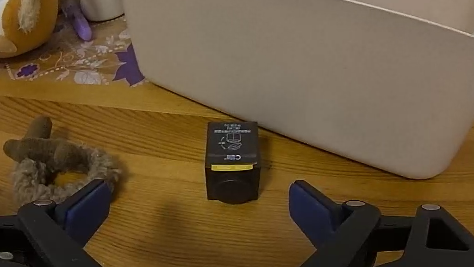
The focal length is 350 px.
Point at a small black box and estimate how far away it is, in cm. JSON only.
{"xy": [233, 145], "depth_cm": 20.5}
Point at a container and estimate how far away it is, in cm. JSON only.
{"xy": [356, 47], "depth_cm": 16.4}
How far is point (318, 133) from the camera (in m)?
0.222
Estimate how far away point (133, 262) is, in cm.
18.1
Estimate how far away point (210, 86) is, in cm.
25.6
